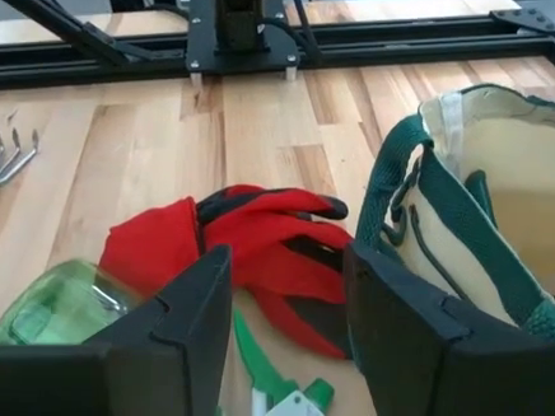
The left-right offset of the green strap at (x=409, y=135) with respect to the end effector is 5.8cm right.
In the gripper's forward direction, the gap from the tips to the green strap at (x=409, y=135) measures 8.1cm.
